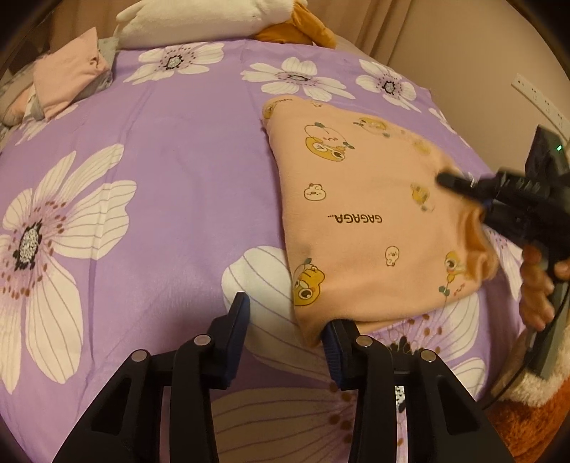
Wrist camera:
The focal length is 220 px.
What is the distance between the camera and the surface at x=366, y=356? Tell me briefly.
6.7 centimeters.

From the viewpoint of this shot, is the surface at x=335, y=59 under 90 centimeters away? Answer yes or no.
Yes

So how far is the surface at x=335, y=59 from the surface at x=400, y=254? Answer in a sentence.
My estimate is 58.2 centimeters.

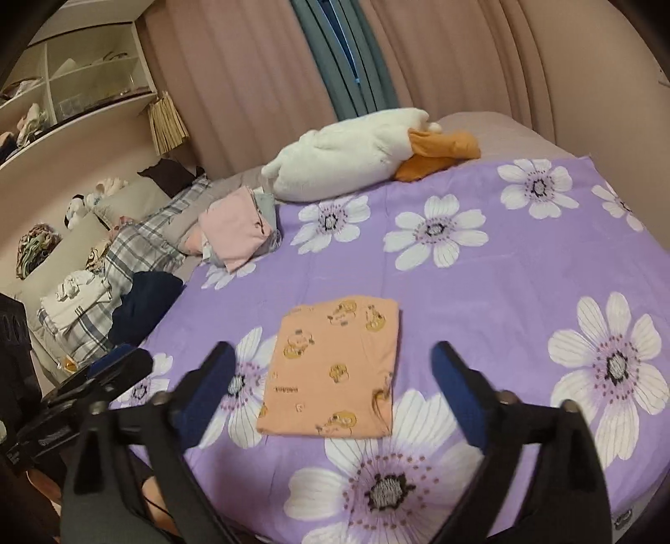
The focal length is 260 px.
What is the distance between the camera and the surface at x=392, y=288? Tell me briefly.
44.7 centimeters.

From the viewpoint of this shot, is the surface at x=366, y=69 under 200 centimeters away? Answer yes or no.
Yes

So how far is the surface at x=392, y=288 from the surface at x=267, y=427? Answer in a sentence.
My estimate is 30.6 centimeters.

